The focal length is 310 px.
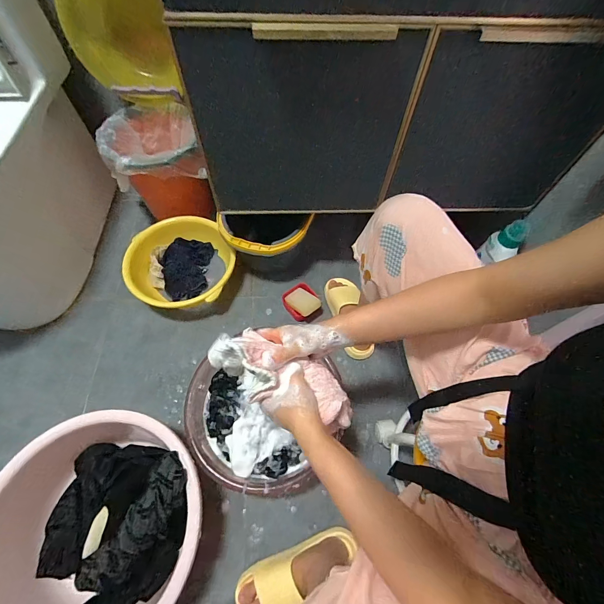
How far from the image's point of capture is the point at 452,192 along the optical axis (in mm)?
731

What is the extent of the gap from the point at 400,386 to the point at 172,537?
574mm

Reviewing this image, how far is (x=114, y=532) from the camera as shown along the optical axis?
561mm

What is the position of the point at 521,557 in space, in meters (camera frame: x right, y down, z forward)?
(0.239, 0.278, 0.338)

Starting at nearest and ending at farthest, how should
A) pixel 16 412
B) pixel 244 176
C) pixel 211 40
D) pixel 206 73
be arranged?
pixel 211 40, pixel 206 73, pixel 244 176, pixel 16 412

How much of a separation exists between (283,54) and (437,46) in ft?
0.754

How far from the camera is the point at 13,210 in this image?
78.4cm

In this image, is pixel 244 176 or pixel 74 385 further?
pixel 74 385

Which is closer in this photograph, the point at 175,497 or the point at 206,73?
the point at 206,73

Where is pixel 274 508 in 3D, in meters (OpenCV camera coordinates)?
(-0.061, 0.451, 0.680)

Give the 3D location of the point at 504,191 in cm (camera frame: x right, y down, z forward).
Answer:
(46.7, -25.5, 71.5)

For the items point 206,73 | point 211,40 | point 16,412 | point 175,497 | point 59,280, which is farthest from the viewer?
point 59,280

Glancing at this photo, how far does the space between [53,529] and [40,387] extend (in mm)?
331

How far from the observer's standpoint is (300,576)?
0.565 meters

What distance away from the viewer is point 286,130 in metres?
0.594

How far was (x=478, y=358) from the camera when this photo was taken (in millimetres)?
462

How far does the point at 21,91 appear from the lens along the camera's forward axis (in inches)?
25.47

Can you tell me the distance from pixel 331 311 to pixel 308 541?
515mm

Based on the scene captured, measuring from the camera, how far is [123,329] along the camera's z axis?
86.2 centimetres

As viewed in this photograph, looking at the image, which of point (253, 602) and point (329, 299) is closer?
point (253, 602)

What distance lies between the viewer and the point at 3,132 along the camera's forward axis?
0.680m

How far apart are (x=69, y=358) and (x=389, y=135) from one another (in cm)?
93.6

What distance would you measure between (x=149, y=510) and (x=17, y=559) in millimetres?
305
